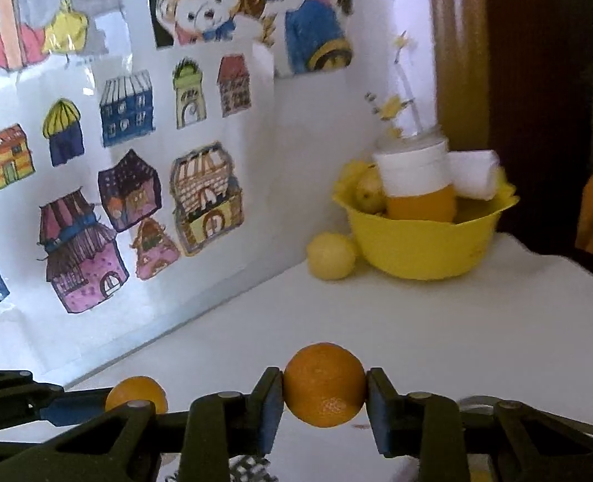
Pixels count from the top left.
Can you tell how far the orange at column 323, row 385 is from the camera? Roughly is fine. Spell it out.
One hundred twenty-nine millimetres.
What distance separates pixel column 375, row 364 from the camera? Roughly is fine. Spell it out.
Three hundred fifty-nine millimetres.
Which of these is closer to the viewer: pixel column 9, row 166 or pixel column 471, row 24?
Pixel column 9, row 166.
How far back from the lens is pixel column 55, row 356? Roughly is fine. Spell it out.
Three hundred forty millimetres.
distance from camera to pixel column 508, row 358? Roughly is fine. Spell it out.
Three hundred thirty-three millimetres.
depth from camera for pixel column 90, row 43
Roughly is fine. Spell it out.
Two hundred ninety-eight millimetres.
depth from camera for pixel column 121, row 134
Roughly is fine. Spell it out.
Three hundred forty millimetres.
